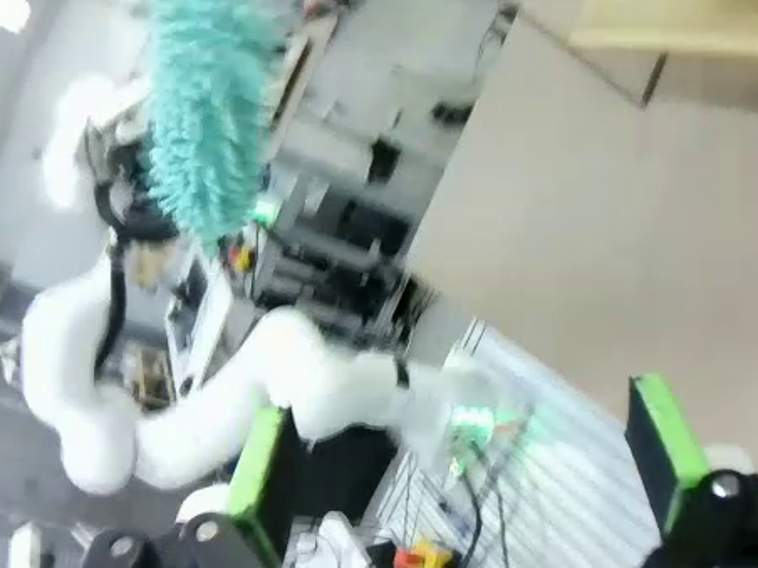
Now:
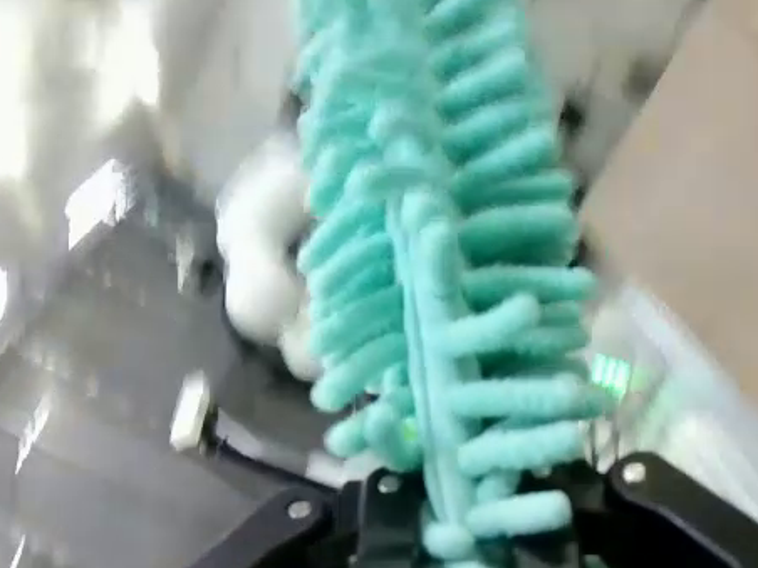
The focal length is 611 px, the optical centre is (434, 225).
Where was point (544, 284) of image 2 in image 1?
moved
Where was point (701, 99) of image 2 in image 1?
[518, 129]
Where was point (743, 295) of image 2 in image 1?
[600, 326]
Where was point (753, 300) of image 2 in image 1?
[612, 330]
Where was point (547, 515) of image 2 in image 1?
moved
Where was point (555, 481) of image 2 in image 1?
on the gripper
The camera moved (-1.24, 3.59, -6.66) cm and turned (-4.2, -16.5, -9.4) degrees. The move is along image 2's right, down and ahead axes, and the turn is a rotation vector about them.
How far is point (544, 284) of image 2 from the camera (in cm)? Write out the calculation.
In image 1: it moved, so can't triangulate
Depth by eye ≈ 12.1 cm
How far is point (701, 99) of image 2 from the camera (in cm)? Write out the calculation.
In image 1: (518, 129)
Lens distortion: too large to triangulate
Depth by eye ≈ 109.1 cm
